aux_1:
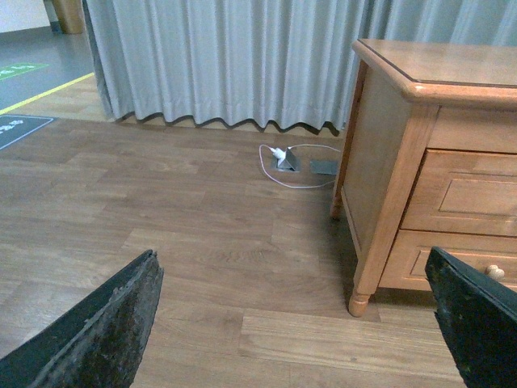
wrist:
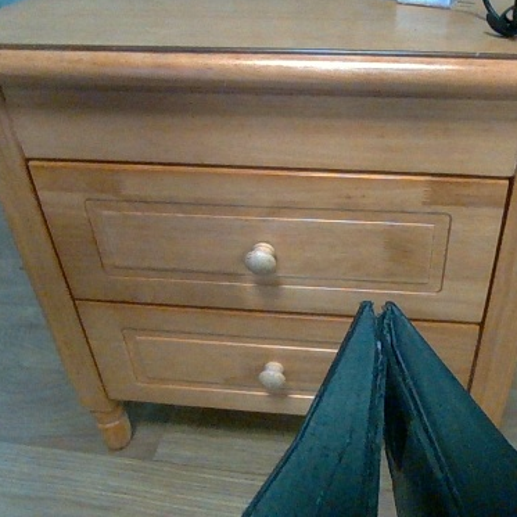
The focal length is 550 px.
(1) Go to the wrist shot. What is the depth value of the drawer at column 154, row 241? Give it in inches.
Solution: 18.2
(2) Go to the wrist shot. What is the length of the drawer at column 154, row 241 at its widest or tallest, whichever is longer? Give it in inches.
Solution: 14.5
